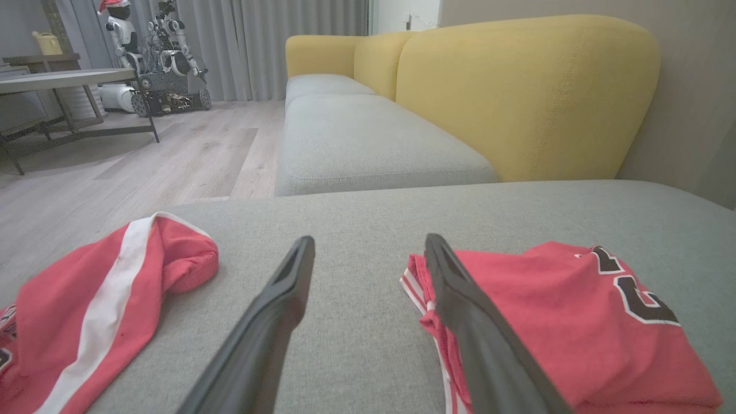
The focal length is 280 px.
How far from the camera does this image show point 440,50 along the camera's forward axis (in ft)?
3.472

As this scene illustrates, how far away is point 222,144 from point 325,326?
6.476 feet

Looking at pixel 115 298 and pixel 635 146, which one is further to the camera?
pixel 635 146

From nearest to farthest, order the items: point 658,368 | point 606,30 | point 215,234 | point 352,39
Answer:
point 658,368, point 215,234, point 606,30, point 352,39

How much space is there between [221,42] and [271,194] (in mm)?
2779

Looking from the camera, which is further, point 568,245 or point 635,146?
point 635,146

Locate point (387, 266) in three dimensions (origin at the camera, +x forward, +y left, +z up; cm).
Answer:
(30.2, -2.1, -5.0)

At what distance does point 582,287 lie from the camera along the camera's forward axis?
21.7cm

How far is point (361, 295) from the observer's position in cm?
26.9

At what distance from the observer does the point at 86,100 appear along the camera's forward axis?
7.296ft

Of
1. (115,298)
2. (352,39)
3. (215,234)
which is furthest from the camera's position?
(352,39)

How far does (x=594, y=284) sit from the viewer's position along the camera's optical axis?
0.220m

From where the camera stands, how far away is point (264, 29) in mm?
3045

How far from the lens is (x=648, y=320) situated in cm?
20.1

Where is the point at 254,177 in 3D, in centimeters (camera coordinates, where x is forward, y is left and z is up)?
(142.8, 58.0, 21.7)

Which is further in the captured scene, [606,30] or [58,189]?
[58,189]

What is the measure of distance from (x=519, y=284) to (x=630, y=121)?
725 millimetres

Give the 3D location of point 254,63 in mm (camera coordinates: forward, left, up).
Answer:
(3187, 1311, 1802)

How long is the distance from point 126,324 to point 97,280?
49 millimetres

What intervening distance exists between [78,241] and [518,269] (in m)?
1.326

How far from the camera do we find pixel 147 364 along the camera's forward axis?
211 millimetres

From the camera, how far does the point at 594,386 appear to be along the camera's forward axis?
167mm

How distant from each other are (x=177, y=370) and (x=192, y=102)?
10.609ft
